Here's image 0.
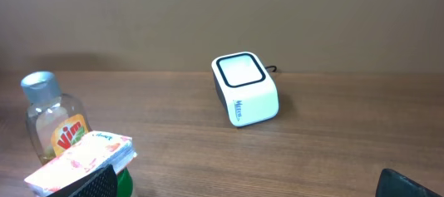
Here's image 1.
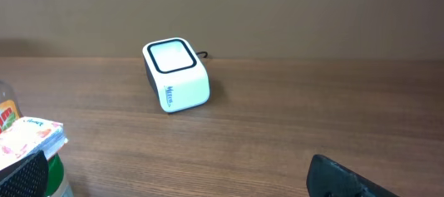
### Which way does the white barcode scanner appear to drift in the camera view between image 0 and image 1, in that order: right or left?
left

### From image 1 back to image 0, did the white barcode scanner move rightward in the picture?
yes

